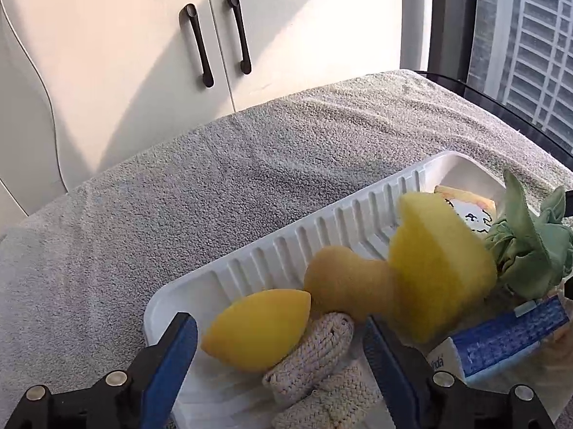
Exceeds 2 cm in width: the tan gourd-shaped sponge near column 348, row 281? yes
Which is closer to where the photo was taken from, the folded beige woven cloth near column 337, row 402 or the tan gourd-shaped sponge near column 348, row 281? Going with the folded beige woven cloth.
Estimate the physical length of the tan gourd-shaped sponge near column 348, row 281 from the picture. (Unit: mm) Best guess, 49 mm.
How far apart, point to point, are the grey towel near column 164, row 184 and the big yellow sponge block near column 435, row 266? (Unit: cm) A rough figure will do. Just about 25 cm.
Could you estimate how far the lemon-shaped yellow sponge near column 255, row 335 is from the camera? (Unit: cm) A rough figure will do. It's 13 cm away.
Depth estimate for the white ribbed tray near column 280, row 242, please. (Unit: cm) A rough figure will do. Maybe 18 cm.
